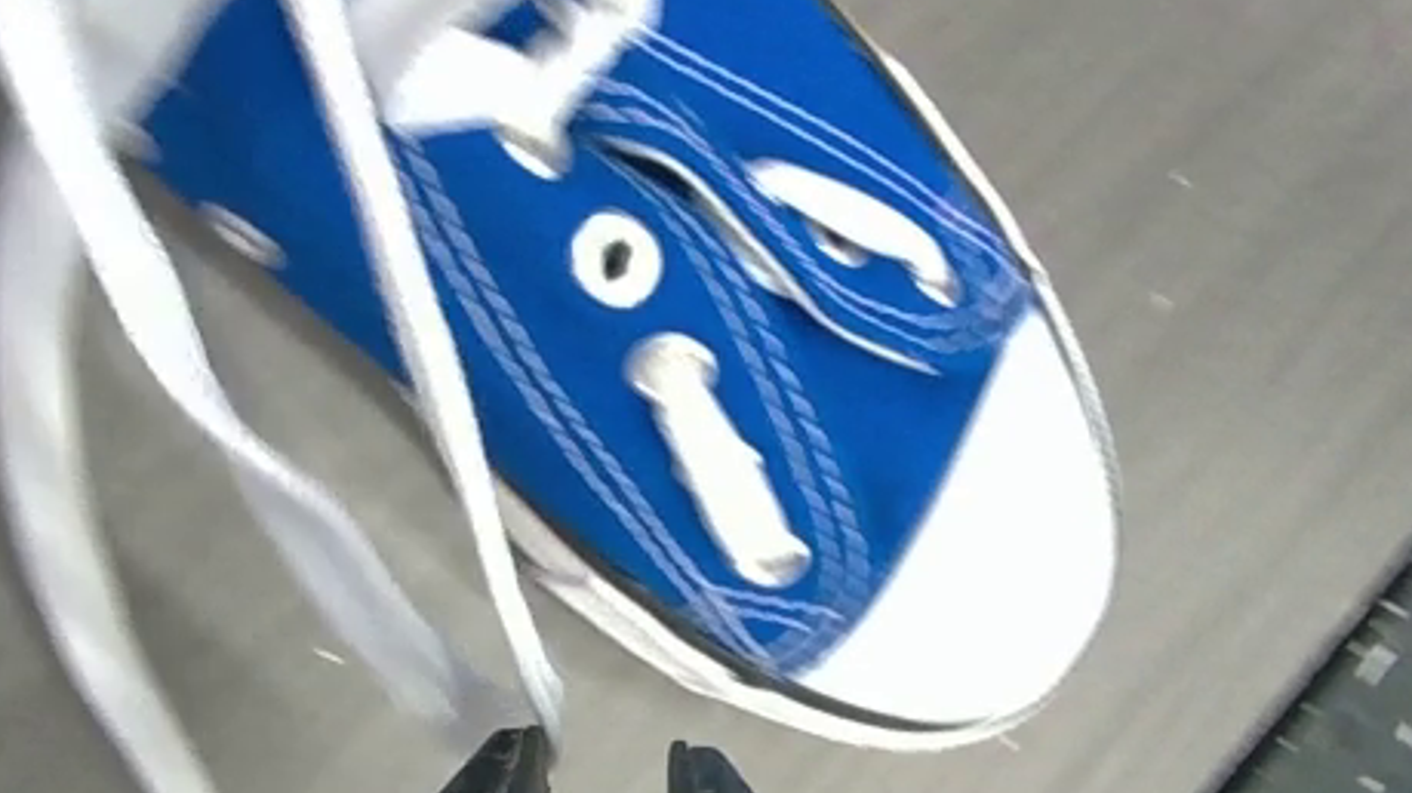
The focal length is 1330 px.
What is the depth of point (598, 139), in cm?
14.4
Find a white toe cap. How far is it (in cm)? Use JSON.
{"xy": [970, 637], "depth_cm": 20.2}
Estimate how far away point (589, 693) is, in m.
0.220
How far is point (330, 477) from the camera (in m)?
0.192
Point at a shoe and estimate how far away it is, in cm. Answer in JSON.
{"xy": [490, 81], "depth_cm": 13.0}
